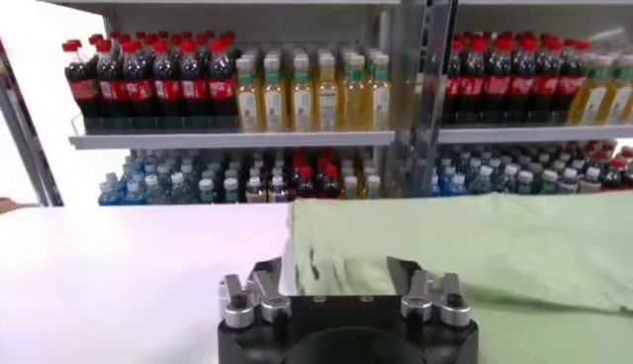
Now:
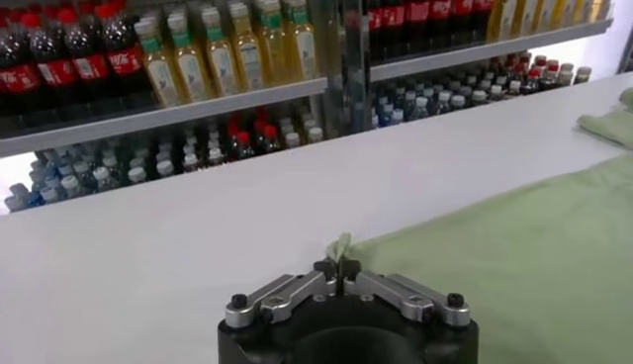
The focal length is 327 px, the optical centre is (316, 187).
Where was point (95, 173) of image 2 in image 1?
[173, 177]
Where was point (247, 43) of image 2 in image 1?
[328, 89]
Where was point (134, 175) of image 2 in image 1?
[203, 185]
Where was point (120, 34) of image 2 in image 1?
[223, 65]
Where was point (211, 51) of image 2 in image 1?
[294, 91]
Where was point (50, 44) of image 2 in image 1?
[168, 65]
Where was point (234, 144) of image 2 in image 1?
[296, 176]
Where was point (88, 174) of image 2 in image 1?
[167, 176]
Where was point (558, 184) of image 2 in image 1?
[609, 294]
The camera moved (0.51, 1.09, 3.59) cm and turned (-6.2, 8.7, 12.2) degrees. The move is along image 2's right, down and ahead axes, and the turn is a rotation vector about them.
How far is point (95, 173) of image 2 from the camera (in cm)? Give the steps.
Match in image 1: (173, 177)
Lens distortion: small
With the camera's turn undone = (173, 177) rotated by (6.2, -8.7, -12.2) degrees = (106, 178)
Parallax in x = 106 - 95 = 11 px
Pixels from centre = 106 - 316 = -210 px
Depth = (focal length · move right - pixels from centre · move ahead) / parallax = (327 · 0.51 - (-210) · 3.59) / 11 = (166.77 - (-753.9)) / 11 = 920.67 / 11 = 83.7 cm
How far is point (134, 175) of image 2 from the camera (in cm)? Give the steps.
Match in image 1: (203, 185)
Lens distortion: small
With the camera's turn undone = (203, 185) rotated by (6.2, -8.7, -12.2) degrees = (142, 180)
Parallax in x = 142 - 134 = 8 px, too small to triangulate
Depth ≈ 85.9 cm
